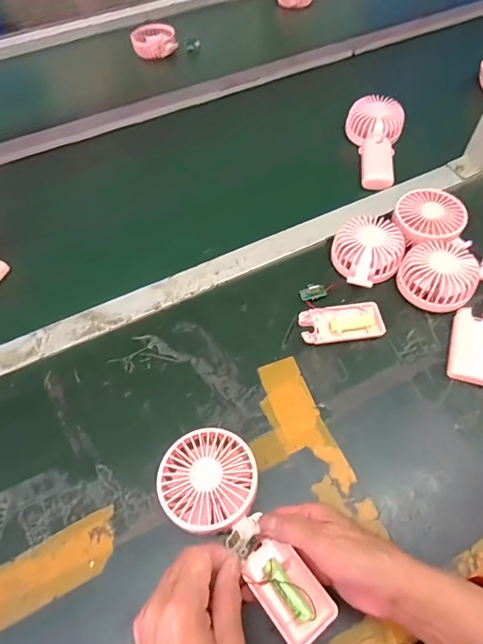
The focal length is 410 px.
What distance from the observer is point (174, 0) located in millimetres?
927

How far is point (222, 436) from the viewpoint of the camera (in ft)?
1.27

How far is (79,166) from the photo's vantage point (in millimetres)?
944

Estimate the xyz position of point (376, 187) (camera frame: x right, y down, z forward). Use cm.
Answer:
(19.7, -19.6, 60.1)

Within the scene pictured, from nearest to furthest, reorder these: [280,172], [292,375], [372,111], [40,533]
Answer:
[40,533]
[292,375]
[372,111]
[280,172]

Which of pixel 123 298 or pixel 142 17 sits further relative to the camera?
pixel 142 17

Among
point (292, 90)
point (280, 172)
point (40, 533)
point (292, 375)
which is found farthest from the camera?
point (280, 172)

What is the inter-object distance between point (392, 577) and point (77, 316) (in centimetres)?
41.7

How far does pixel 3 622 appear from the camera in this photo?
1.123 ft

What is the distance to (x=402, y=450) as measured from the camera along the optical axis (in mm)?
411

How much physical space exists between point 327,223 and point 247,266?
0.413 feet

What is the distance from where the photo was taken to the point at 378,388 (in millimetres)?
448

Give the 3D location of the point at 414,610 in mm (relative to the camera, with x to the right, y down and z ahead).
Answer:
(122, 203, 290)

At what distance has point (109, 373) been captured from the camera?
467 mm

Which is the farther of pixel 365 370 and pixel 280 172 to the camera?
pixel 280 172

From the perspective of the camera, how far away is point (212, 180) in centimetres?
104.2

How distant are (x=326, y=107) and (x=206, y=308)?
63.6 centimetres

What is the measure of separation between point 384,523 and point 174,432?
220 millimetres

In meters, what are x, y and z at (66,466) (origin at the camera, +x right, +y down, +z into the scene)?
(-0.176, 0.145, 0.412)

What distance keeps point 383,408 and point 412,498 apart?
0.09 m

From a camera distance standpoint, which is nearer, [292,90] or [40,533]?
[40,533]

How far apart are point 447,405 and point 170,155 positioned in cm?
85.2

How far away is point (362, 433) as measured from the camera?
424mm
